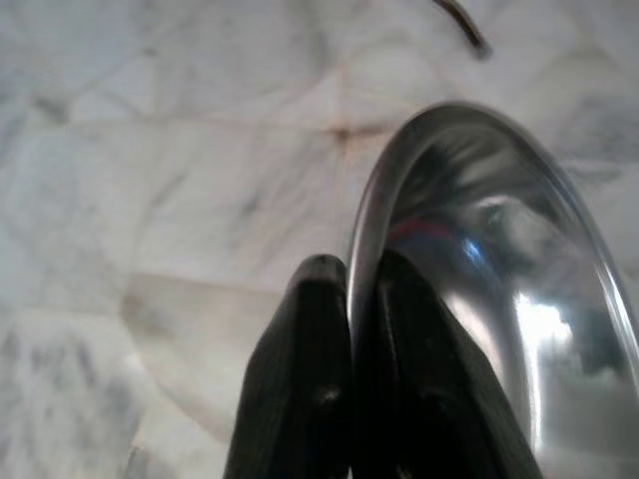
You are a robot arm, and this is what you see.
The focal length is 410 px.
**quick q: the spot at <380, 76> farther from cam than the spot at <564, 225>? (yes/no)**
yes

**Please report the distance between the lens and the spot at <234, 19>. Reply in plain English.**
Roughly 34.0 inches.

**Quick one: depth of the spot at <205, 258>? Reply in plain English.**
That's 30.7 inches.

